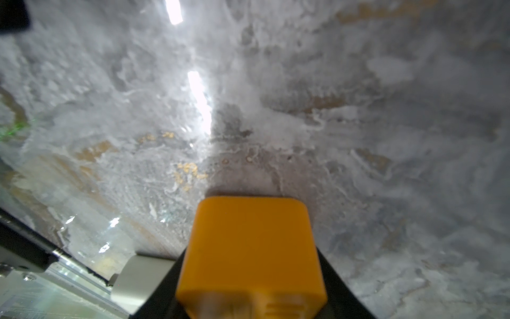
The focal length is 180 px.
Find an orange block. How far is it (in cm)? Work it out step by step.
Pixel: (250, 273)
Opposite edges: (184, 257), (317, 257)
Size in pixels = 317 - 184 = 133 px
True size: about 4.4 cm
Depth = focal length * true size / size in pixels = 180 * 4.4 / 133 = 6.0 cm
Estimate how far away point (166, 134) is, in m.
0.063
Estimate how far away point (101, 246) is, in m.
0.132
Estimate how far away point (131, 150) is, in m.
0.069
